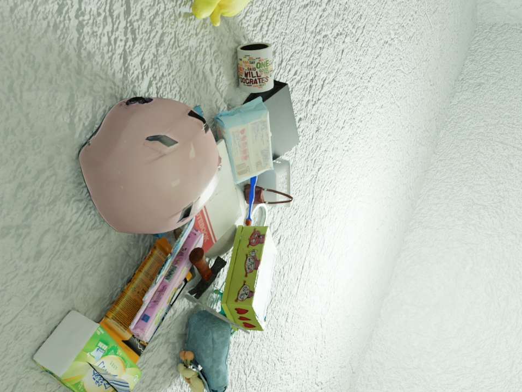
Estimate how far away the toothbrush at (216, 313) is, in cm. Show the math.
Edge pixels: (185, 294), (249, 330)
Actual size parallel to the image plane ≈ 15.9 cm
Size in the image = sqrt((249 - 185)^2 + (330 - 294)^2) = 73 px
Focal length ≈ 500 px
Distance = focal length * actual size / size in the image = 500 * 15.9 / 73 = 108.9 cm
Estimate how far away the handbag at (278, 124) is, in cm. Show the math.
Edge pixels: (251, 93), (283, 154)
Actual size parallel to the image plane ≈ 16.4 cm
Size in the image = sqrt((283 - 251)^2 + (154 - 93)^2) = 69 px
Distance = focal length * actual size / size in the image = 500 * 16.4 / 69 = 118.8 cm
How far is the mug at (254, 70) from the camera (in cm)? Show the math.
Edge pixels: (254, 42), (254, 93)
Actual size parallel to the image plane ≈ 11.0 cm
Size in the image = 93 - 42 = 51 px
Distance = focal length * actual size / size in the image = 500 * 11.0 / 51 = 107.8 cm
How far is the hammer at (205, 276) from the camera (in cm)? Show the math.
Edge pixels: (218, 256), (191, 295)
Actual size parallel to the image plane ≈ 9.7 cm
Size in the image = sqrt((218 - 191)^2 + (295 - 256)^2) = 47 px
Distance = focal length * actual size / size in the image = 500 * 9.7 / 47 = 103.2 cm
